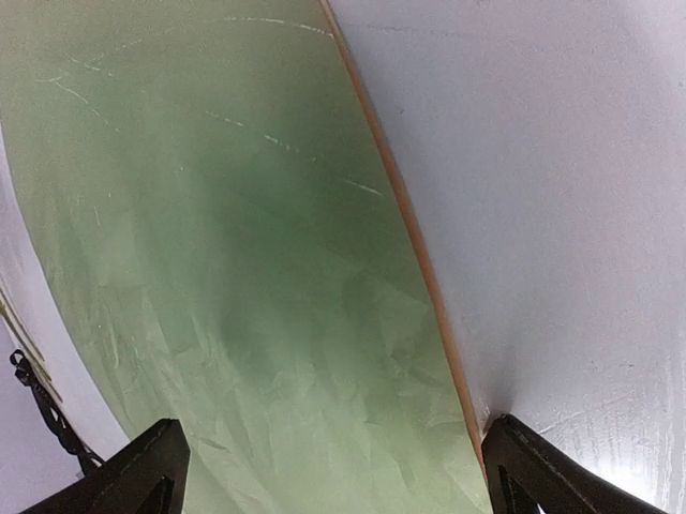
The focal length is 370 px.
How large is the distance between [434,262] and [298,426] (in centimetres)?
9.0

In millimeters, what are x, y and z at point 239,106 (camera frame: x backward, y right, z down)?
(-98, -28, -44)

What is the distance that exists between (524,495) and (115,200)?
18.8 centimetres

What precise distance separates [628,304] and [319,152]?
0.279 feet

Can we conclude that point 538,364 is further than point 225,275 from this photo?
No

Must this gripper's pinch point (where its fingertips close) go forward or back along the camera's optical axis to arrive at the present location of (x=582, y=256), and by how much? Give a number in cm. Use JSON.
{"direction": "back", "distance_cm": 2.4}

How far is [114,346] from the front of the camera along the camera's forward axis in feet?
0.661

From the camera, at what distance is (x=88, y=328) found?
0.219 m

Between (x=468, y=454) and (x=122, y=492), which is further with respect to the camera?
(x=468, y=454)

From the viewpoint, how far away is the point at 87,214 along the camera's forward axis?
0.542 feet

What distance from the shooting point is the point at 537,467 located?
0.224ft

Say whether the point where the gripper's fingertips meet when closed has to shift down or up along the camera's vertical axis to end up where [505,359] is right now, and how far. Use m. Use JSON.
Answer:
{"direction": "up", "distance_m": 0.025}

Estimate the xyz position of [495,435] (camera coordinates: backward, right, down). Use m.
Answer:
(-0.092, 0.047, 0.052)

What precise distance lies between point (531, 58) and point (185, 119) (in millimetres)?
101

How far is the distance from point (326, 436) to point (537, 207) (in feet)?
0.359

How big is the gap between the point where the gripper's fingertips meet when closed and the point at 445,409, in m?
0.032

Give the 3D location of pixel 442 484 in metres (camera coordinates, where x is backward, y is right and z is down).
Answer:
(-0.112, 0.039, 0.082)

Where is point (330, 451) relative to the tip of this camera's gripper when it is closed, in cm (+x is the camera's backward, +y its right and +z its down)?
(-3.9, -0.4, 2.6)

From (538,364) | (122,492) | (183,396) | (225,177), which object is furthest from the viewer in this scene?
(183,396)

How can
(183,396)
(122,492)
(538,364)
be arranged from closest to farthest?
(122,492) → (538,364) → (183,396)

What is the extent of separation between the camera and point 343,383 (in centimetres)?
11.5

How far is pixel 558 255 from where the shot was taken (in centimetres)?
7.2

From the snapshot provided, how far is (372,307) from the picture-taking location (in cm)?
10.0

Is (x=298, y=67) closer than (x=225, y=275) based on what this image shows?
Yes

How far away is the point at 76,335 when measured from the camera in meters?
0.244

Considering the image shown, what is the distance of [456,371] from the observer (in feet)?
0.311

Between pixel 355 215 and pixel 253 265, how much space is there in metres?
0.040
